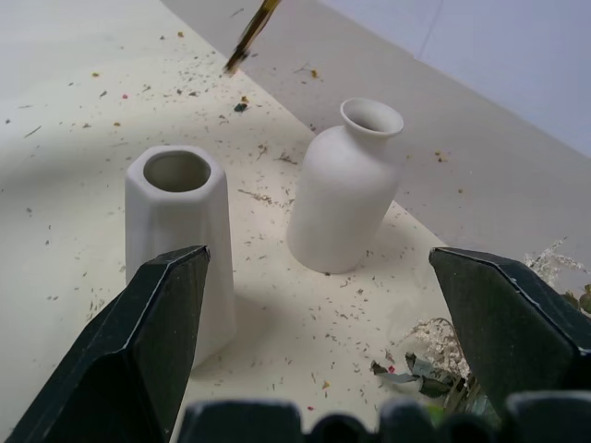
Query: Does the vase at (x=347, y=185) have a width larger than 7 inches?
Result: no
